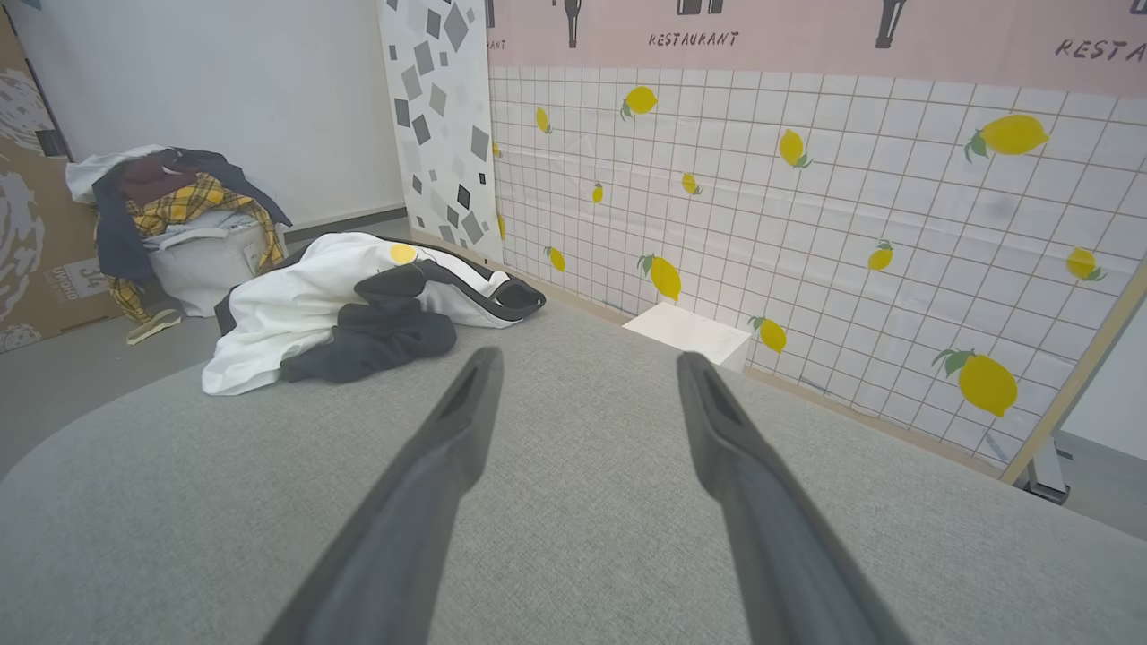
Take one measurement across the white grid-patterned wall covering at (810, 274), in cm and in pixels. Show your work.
Actual span ≈ 52.8 cm
Endpoints: (802, 385), (825, 75)
Apparent span = √((825 - 802)² + (385 - 75)²) = 311 px
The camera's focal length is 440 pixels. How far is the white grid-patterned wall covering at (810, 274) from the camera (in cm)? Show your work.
Distance from the camera = focal length × actual span / apparent span = 440 × 52.8 / 311 = 74.7 cm
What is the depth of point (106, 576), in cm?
22.2
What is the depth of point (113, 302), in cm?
120.9
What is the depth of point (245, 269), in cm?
120.5
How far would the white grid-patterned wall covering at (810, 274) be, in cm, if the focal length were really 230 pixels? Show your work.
Distance from the camera = focal length × actual span / apparent span = 230 × 52.8 / 311 = 39.0 cm
